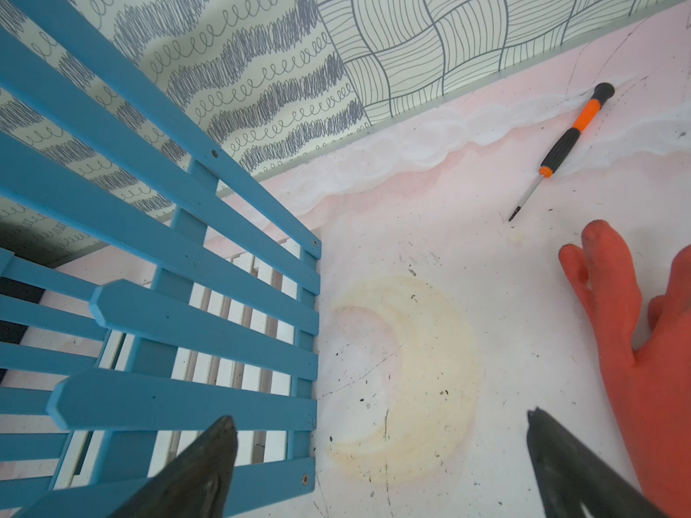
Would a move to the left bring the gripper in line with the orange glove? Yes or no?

no

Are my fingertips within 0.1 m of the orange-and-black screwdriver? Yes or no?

no

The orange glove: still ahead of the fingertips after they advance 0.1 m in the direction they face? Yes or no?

no

